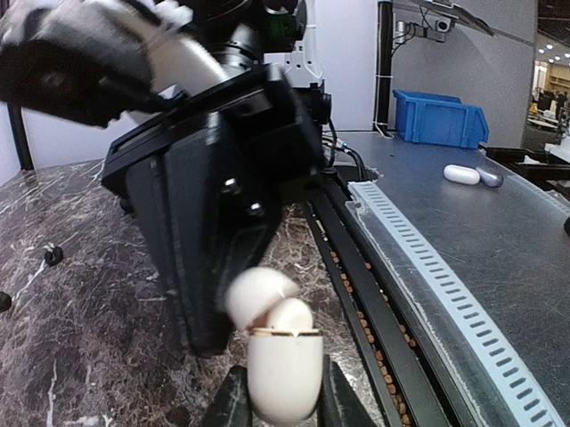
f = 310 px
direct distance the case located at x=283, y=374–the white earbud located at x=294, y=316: 1.7 cm.
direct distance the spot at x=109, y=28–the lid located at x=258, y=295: 9.0 cm.
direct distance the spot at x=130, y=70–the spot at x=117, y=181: 6.6 cm.
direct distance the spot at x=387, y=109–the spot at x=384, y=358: 70.1 cm.
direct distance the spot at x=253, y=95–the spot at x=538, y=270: 35.6 cm.
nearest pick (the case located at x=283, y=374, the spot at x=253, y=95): The case located at x=283, y=374.
